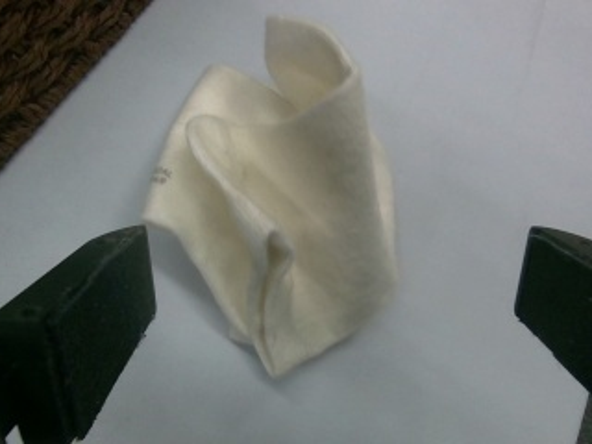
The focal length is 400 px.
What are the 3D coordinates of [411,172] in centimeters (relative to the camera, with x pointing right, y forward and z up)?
(5.2, 17.9, 2.2)

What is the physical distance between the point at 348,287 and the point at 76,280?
0.323 feet

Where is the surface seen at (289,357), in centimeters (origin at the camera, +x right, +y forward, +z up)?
(-0.2, 14.6, -4.9)

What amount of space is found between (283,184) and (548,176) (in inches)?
5.12

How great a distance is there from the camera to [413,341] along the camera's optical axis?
156mm

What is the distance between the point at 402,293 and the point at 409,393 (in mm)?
38

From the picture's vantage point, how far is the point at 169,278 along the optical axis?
6.05 inches

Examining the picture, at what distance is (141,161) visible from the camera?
16.7 cm

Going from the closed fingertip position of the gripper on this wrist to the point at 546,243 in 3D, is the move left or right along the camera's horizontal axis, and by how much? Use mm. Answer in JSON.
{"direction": "right", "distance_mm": 40}

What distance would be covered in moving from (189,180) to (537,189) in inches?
6.11

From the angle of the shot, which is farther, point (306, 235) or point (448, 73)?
point (448, 73)

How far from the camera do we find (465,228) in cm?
17.4

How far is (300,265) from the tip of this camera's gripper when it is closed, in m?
0.040

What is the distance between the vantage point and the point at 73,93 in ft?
0.566

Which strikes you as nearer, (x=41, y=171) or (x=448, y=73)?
(x=41, y=171)

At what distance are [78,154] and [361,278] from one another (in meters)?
0.124

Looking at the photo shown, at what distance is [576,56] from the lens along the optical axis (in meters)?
0.212

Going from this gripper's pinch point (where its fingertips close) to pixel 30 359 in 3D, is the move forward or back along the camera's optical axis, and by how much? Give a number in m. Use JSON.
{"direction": "back", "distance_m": 0.053}

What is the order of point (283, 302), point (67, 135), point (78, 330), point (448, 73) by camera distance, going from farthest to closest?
point (448, 73) > point (67, 135) > point (283, 302) > point (78, 330)

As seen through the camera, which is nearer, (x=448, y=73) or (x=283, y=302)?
(x=283, y=302)

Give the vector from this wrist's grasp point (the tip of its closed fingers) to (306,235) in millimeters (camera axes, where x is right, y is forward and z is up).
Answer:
(-7, 35, 1)

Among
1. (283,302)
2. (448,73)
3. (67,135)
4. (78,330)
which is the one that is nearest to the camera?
(78,330)

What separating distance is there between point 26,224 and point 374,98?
0.156 meters

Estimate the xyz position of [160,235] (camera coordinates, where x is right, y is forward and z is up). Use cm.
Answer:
(-5.3, 15.8, -0.5)

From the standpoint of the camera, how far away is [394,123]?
0.612 ft

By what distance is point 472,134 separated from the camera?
18.9cm

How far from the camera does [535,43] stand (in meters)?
0.212
